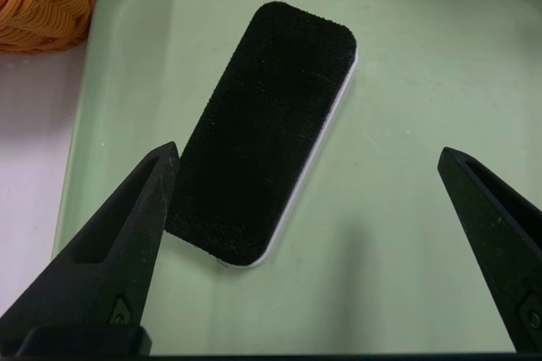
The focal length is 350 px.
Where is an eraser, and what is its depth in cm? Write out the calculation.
Pixel: (262, 133)
Edge pixels: (203, 250), (315, 15)
Span in pixels = √((315 − 203)² + (250 − 15)²) = 260 px
Real span ≈ 12.7 cm
Depth = focal length × real span ÷ span in pixels = 350 × 12.7 ÷ 260 = 17.1 cm
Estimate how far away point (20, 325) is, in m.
0.06
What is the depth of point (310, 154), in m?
0.17
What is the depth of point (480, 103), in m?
0.19
